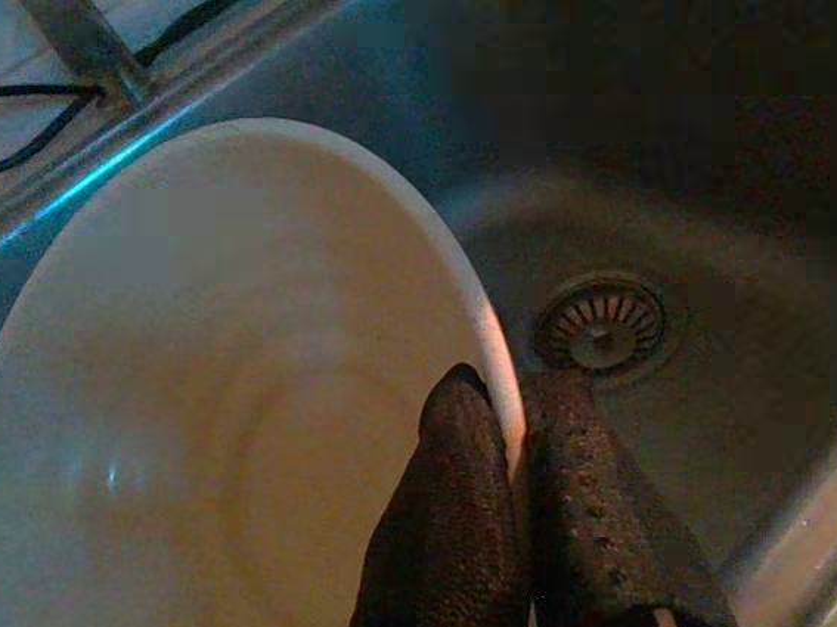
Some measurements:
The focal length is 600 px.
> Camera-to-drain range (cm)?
38.1 centimetres
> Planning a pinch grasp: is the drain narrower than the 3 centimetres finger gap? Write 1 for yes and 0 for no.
0
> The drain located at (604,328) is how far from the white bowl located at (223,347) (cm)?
27.3 centimetres
